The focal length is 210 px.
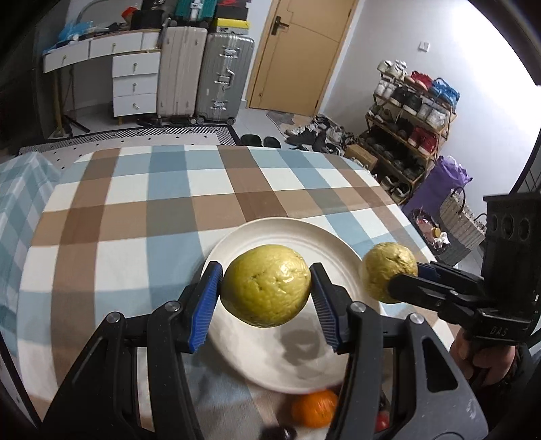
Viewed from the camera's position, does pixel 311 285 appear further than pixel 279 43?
No

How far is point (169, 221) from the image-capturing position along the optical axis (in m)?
0.24

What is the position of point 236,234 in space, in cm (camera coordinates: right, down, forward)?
(-3.1, 2.3, 22.4)

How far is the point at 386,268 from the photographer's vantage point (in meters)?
0.14

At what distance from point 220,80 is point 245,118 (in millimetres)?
563

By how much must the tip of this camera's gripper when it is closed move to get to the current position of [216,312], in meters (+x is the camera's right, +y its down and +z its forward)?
(-0.045, 0.059, 0.044)

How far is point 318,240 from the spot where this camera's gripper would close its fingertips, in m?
0.15

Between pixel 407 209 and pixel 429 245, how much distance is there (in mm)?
752

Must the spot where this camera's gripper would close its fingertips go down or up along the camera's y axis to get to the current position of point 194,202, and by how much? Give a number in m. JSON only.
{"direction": "up", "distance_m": 0.048}

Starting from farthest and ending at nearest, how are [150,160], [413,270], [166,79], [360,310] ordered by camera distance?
1. [166,79]
2. [150,160]
3. [413,270]
4. [360,310]

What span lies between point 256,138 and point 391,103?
1.10 meters

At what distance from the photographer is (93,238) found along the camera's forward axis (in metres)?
0.19

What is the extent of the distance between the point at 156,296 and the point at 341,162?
19.33 inches

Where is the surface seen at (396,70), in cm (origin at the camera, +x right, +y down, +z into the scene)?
(103.0, -111.0, 109.3)

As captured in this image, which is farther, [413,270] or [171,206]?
[171,206]

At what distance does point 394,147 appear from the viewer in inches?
56.23

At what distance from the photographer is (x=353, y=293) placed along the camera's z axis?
0.23 metres

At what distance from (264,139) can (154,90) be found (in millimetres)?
920

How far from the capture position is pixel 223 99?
1395mm

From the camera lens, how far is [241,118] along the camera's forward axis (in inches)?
70.66

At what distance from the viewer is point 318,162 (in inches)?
18.13

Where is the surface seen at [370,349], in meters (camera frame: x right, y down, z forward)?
(0.035, 0.046, 0.052)

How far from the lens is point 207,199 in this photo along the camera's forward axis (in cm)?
28.7

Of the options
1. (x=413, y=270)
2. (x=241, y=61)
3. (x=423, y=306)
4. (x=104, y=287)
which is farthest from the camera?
(x=241, y=61)

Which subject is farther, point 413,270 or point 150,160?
point 150,160

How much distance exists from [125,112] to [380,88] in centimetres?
197.8

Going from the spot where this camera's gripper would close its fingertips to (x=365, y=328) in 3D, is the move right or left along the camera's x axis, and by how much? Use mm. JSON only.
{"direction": "right", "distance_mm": 37}
